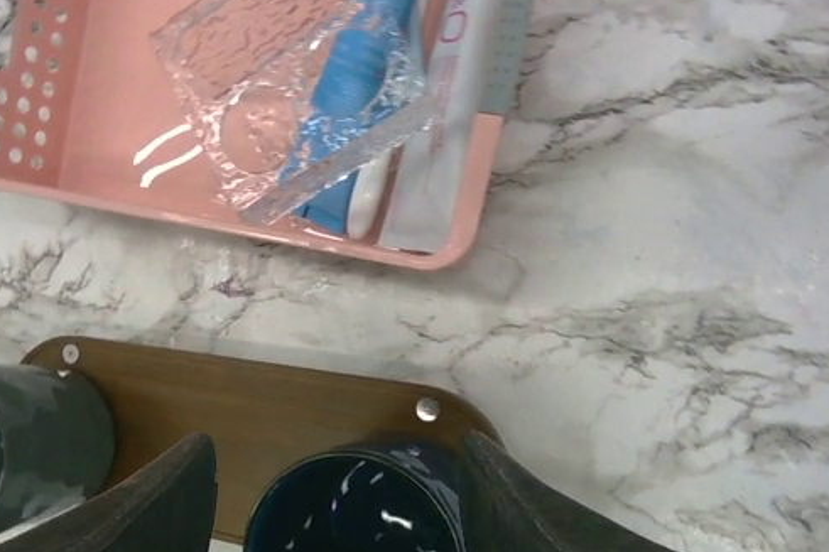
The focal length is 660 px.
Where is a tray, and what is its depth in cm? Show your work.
Pixel: (267, 414)
Edges: (241, 540), (266, 363)
Size in the image = √((266 − 241)² + (540 − 363)²) = 179 px
True size ≈ 9.9 cm
Depth = focal length × true size ÷ size in the image = 660 × 9.9 ÷ 179 = 36.5 cm
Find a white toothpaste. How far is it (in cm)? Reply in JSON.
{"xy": [417, 223], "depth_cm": 31.7}
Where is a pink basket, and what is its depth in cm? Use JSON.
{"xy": [54, 125], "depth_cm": 40.7}
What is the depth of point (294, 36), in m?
0.28
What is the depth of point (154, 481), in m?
0.11
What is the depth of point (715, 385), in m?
0.31
